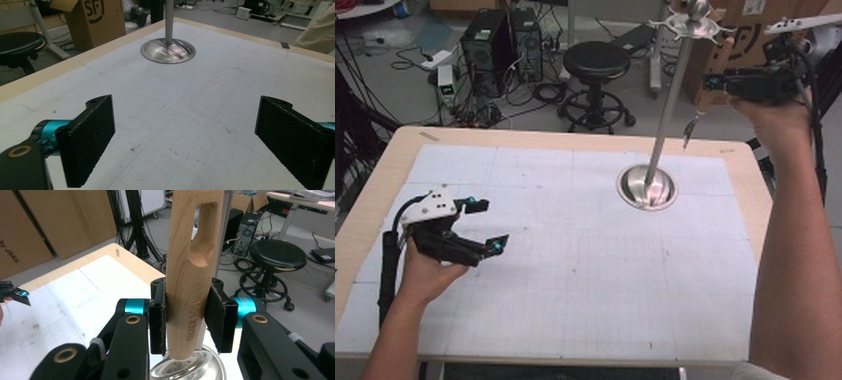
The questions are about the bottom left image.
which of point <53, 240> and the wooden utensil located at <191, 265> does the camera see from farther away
Point <53, 240> is the more distant one.
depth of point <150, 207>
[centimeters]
I'd estimate 246.1 centimeters.
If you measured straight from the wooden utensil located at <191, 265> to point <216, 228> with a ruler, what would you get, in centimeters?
Just about 1.9 centimeters.
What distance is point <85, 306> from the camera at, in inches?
Estimated at 21.4 inches.
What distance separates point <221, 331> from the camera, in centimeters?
8.0 centimeters, roughly.
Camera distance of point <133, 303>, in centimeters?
Its depth is about 8.5 centimeters.
